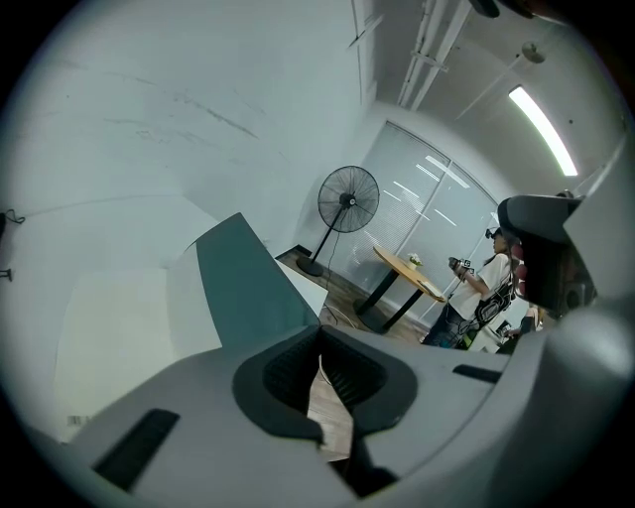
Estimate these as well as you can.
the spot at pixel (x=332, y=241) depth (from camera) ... 2.304 meters
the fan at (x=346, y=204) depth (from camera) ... 1.739 meters
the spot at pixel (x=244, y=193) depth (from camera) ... 0.731 meters
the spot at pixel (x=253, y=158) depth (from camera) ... 0.633 meters
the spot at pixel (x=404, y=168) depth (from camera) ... 1.794 meters
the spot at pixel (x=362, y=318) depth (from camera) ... 1.667 meters
